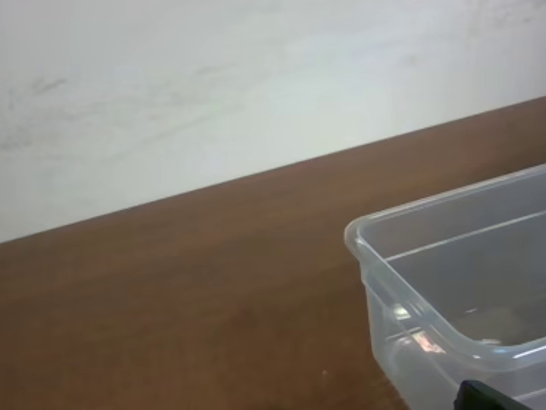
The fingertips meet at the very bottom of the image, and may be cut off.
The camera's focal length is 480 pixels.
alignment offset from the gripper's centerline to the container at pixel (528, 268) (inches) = right 8.5, then down 3.8
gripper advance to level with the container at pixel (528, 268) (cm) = 22.5
